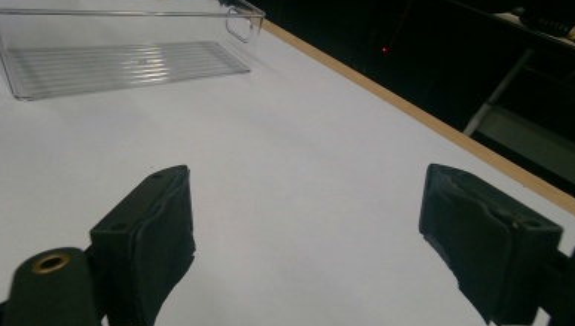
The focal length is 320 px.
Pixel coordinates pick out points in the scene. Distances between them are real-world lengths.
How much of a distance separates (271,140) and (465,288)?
242 millimetres

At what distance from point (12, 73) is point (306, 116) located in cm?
27.4

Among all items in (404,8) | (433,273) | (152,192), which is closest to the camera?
(152,192)

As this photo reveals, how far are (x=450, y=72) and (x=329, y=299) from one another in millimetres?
1569

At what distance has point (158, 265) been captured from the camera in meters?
0.071

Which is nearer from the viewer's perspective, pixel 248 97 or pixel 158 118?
pixel 158 118

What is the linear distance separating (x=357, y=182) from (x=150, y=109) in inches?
7.95

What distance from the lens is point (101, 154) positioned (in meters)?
0.237

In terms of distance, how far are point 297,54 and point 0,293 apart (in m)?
0.455

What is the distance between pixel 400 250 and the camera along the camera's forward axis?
243mm

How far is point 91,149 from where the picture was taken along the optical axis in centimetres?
23.8

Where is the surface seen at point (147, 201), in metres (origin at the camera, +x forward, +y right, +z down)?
(0.072, -0.032, 0.009)

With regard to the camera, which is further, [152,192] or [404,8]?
[404,8]

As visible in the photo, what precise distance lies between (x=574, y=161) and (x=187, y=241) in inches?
69.18

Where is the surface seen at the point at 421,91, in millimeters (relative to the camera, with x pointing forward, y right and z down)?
(1613, 660, -353)

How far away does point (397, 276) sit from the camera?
224mm

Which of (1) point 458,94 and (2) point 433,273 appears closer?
(2) point 433,273

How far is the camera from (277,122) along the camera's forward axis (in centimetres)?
33.6

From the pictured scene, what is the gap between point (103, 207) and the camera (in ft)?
0.663

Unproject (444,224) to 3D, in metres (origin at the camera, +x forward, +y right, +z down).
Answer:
(0.088, 0.042, 0.016)

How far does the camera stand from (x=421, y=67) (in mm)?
1600

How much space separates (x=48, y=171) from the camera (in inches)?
8.33

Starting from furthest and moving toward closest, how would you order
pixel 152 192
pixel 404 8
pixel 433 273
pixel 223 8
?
pixel 404 8 > pixel 223 8 > pixel 433 273 > pixel 152 192
